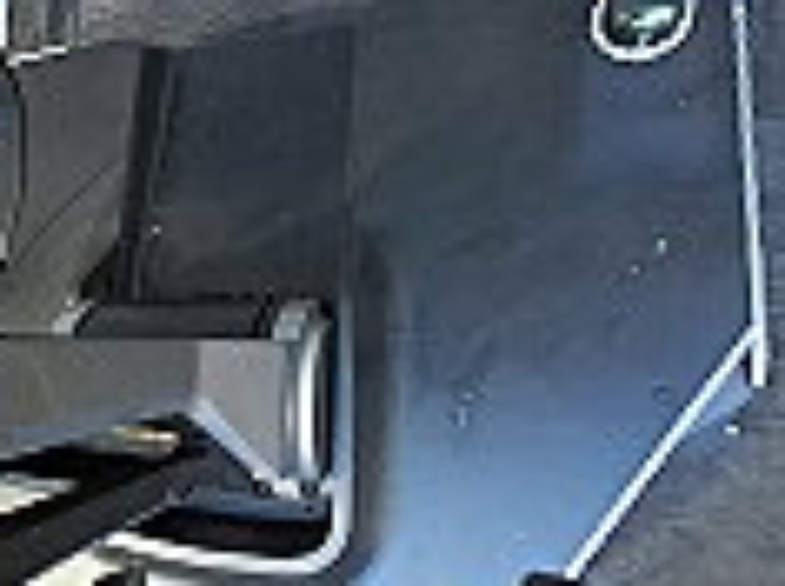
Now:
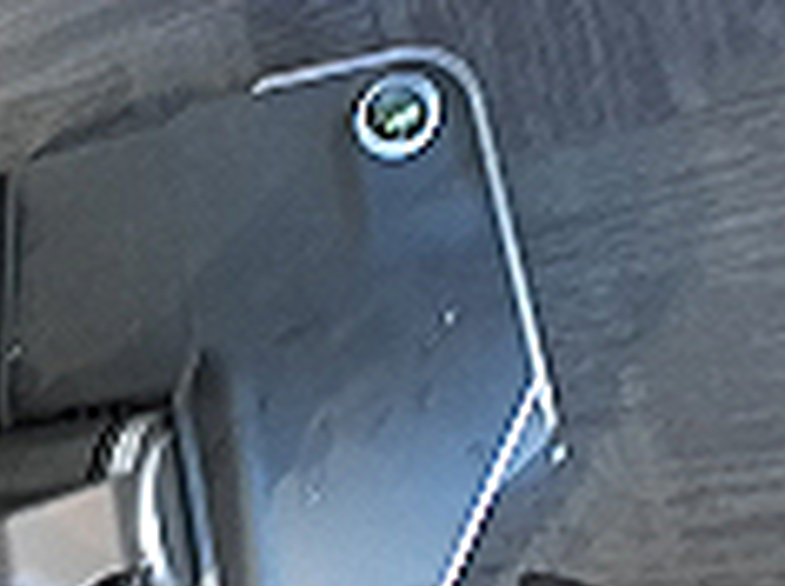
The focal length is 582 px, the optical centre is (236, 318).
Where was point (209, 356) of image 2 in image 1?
[376, 253]
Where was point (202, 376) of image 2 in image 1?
[368, 270]
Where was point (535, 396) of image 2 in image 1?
[748, 347]
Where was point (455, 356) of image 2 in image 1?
[659, 292]
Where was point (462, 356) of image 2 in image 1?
[667, 293]
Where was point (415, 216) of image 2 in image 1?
[638, 135]
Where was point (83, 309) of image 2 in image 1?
[232, 196]
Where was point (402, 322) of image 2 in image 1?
[601, 248]
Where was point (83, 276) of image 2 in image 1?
[236, 163]
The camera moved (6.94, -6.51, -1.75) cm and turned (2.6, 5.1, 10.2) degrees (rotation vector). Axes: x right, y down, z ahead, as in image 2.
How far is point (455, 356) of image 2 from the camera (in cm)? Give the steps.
Match in image 1: (659, 292)
Lens distortion: small
With the camera's turn undone = (659, 292) rotated by (-2.6, -5.1, -10.2) degrees = (575, 253)
Shift in x = 575 - 455 = 120 px
Pixels from centre = 575 - 236 = 339 px
Depth = (focal length · move right - pixels from centre · move ahead) / shift = (582 · 6.94 - 339 · (-1.75)) / 120 = (4039.08 - (-593.25)) / 120 = 4632.33 / 120 = 38.6 cm
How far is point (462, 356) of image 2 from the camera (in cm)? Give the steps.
Match in image 1: (667, 293)
Lens distortion: small
With the camera's turn undone = (667, 293) rotated by (-2.6, -5.1, -10.2) degrees = (582, 253)
Shift in x = 582 - 462 = 120 px
Pixels from centre = 582 - 236 = 346 px
Depth = (focal length · move right - pixels from centre · move ahead) / shift = (582 · 6.94 - 346 · (-1.75)) / 120 = (4039.08 - (-605.5)) / 120 = 4644.58 / 120 = 38.7 cm
